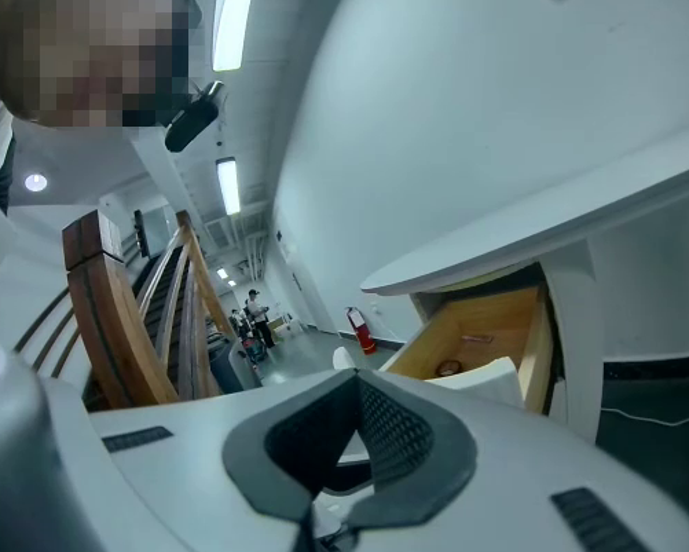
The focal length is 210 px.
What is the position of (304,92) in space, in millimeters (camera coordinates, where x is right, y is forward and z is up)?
(-338, 1267, 1389)

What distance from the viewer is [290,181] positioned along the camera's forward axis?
6.844 feet

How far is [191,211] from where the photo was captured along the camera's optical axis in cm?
238.4

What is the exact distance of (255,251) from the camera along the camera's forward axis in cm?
406.0

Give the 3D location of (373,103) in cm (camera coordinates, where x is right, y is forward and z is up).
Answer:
(12.7, 85.5, 86.9)

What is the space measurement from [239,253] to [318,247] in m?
2.692

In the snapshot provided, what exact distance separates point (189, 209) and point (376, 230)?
99.01 inches

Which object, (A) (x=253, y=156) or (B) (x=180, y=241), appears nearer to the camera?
(B) (x=180, y=241)

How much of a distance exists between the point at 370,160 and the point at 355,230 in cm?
52.9

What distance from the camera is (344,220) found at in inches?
60.72

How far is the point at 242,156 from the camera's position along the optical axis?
2187mm

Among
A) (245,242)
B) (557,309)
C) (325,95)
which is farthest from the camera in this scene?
(245,242)

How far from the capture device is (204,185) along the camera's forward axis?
7.513 feet

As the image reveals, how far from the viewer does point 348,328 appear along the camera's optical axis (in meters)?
2.420

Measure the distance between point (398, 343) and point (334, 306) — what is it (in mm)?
1039

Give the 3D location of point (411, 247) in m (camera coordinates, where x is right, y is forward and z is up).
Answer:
(0.365, 1.080, 0.158)

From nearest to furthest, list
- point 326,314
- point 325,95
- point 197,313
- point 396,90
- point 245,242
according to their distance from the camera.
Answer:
point 396,90, point 325,95, point 197,313, point 326,314, point 245,242

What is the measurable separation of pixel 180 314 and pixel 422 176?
164.2cm

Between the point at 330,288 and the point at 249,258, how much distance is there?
2457 millimetres

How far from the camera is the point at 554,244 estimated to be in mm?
128

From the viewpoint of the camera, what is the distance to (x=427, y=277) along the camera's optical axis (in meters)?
0.214

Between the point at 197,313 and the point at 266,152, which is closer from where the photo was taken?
the point at 197,313

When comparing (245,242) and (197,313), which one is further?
(245,242)
